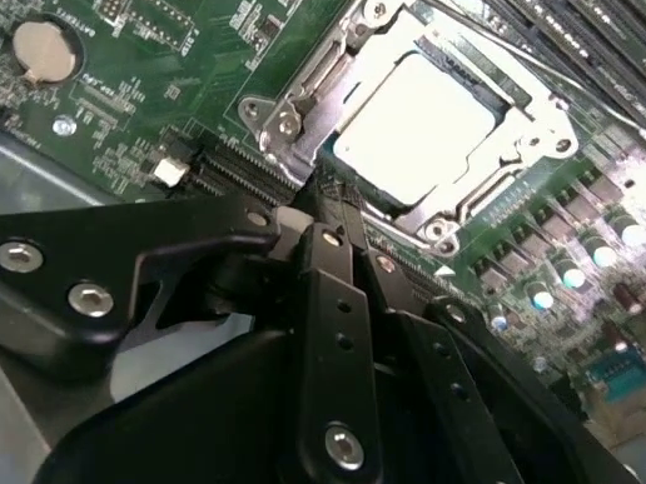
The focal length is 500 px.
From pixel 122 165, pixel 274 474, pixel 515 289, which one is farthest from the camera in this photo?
pixel 515 289

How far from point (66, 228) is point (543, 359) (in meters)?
0.22

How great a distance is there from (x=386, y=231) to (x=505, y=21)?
0.08 meters

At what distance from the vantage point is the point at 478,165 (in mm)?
175

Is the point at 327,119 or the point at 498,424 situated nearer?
the point at 498,424

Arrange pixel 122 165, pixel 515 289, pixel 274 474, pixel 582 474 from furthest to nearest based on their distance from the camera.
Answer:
pixel 515 289 > pixel 122 165 > pixel 582 474 > pixel 274 474

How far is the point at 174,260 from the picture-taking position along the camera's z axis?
0.09 m

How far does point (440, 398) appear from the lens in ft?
0.27

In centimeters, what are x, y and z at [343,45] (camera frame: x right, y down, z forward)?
(0.6, -6.1, 15.3)

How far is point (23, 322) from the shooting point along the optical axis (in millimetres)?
63

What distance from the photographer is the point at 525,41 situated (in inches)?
6.15

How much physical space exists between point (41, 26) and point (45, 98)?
28mm

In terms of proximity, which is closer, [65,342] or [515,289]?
[65,342]

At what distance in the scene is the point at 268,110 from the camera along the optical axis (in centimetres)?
16.9

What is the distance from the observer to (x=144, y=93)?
0.17m

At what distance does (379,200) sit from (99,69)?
0.11 m

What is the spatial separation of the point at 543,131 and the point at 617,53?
0.03 meters

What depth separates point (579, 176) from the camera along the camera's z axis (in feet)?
0.60

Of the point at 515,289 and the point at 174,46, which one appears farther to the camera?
the point at 515,289

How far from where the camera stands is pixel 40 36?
0.15m

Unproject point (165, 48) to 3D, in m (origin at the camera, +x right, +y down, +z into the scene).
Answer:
(-0.052, -0.064, 0.159)

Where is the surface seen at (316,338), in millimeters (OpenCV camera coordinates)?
(-1, 16, 81)

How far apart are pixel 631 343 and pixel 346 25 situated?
18.3cm
